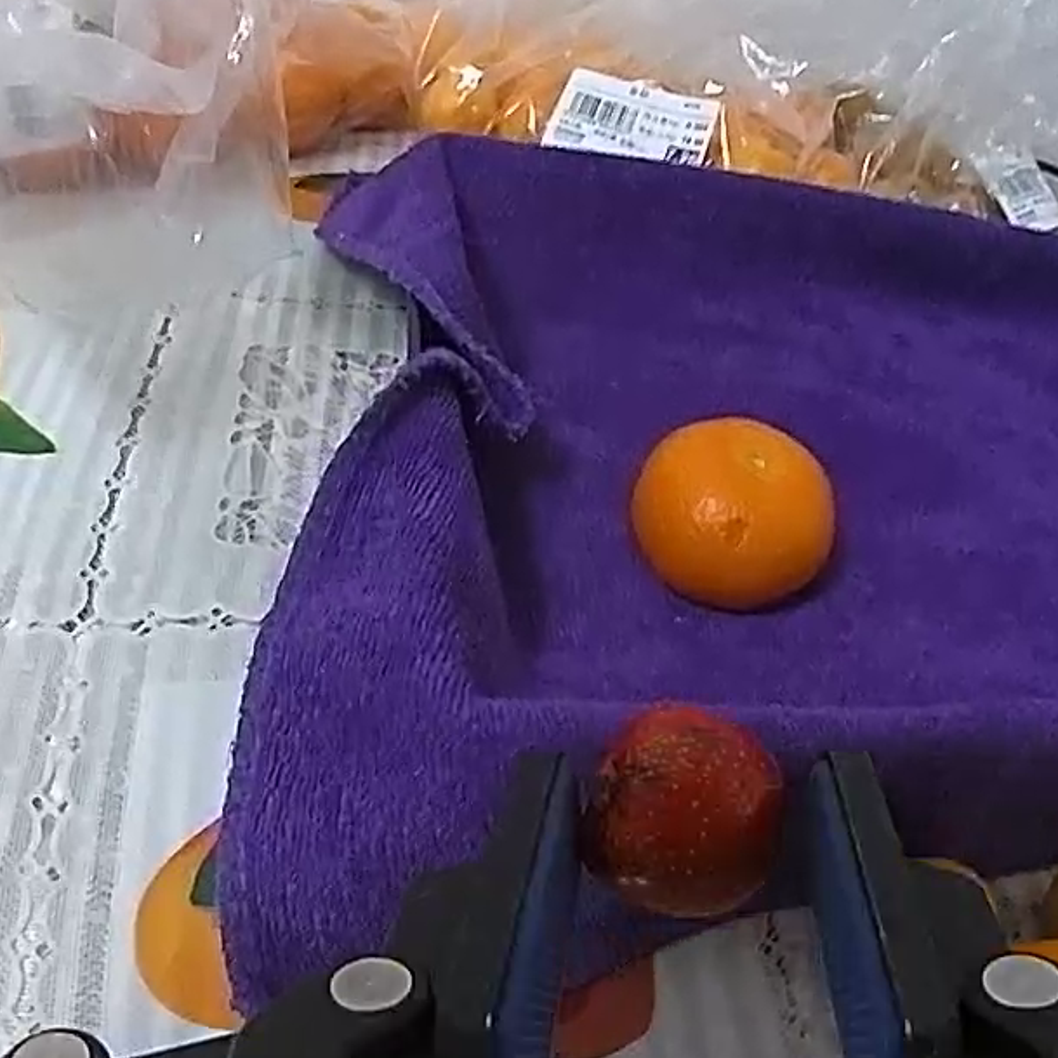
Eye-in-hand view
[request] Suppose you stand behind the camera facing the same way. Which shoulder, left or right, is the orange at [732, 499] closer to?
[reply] Right
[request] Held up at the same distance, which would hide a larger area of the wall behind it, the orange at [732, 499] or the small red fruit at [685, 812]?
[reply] The orange
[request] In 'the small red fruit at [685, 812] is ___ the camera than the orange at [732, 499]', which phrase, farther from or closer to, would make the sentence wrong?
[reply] Farther from
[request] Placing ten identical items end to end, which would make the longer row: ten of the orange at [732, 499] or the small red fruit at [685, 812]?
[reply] The orange
